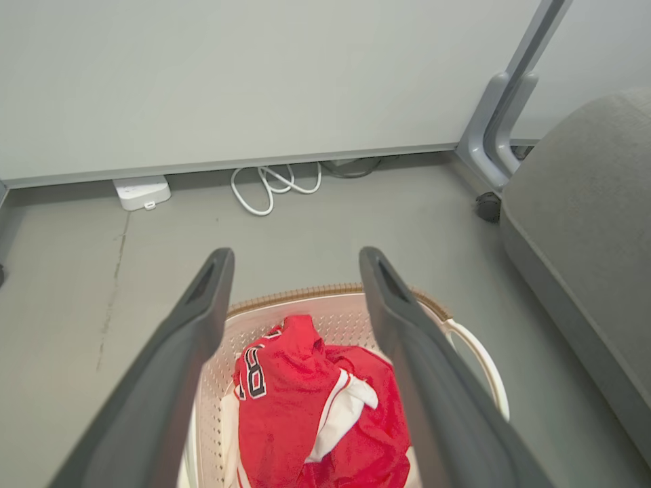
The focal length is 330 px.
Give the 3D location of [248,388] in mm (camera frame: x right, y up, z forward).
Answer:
(-82, -153, 350)

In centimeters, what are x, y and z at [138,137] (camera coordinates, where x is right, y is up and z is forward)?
(-31.6, 18.1, 53.5)

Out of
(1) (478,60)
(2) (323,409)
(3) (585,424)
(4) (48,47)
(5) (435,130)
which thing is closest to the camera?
(2) (323,409)

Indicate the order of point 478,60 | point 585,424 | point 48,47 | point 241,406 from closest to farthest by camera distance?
point 241,406
point 48,47
point 585,424
point 478,60

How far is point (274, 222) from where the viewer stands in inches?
25.47

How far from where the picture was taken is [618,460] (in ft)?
1.492

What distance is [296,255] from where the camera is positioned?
0.602 meters

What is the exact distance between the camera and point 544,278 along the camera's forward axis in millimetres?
517

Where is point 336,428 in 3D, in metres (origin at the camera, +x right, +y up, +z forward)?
(0.010, -0.184, 0.334)

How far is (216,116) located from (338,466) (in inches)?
20.83

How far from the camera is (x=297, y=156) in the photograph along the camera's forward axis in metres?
0.667

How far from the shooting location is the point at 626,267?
0.396 m

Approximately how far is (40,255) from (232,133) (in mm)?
392

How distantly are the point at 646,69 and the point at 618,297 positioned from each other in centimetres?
68.3

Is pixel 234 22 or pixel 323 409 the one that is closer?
pixel 323 409

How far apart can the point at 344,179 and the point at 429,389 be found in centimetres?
71.7

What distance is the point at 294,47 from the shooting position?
498 mm

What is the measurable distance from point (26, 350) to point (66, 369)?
0.230 feet

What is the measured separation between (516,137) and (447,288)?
46.7 cm

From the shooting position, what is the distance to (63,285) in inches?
19.75

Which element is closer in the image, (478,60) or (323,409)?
(323,409)

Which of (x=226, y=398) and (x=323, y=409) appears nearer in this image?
(x=323, y=409)

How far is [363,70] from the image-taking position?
562mm
